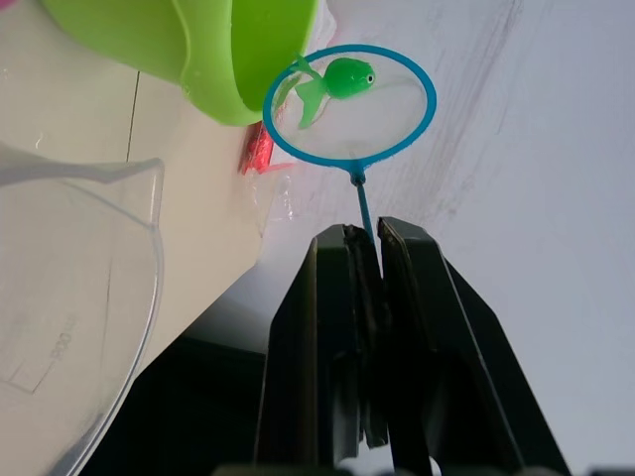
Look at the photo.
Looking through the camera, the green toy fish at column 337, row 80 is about eighteen centimetres away.
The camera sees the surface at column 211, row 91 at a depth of eighteen centimetres.
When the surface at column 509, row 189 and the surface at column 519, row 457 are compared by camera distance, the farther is the surface at column 509, row 189.
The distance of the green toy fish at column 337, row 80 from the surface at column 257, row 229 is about fifty-one centimetres.
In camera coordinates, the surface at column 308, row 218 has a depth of seventy-one centimetres.
